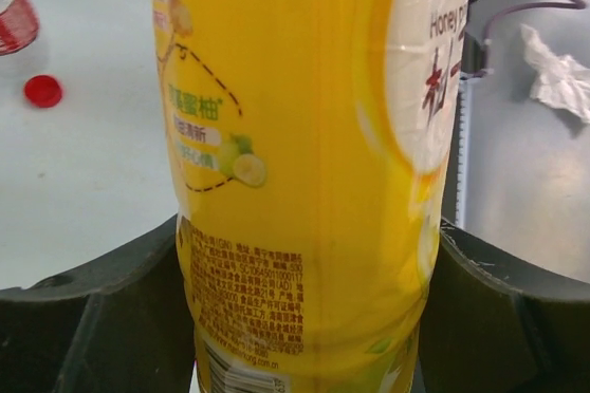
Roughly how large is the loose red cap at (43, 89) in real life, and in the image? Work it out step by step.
True size: about 3.3 cm
Edges: (43, 75), (43, 108)
Apparent size = 108 - 75 = 33 px
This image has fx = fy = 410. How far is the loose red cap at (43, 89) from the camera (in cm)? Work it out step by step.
Depth = focal length * true size / apparent size = 410 * 3.3 / 33 = 41.0 cm
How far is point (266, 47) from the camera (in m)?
0.063
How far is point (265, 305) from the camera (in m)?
0.079
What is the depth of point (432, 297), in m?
0.102
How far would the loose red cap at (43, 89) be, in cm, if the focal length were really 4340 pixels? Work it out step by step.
Depth = focal length * true size / apparent size = 4340 * 3.3 / 33 = 434.0 cm
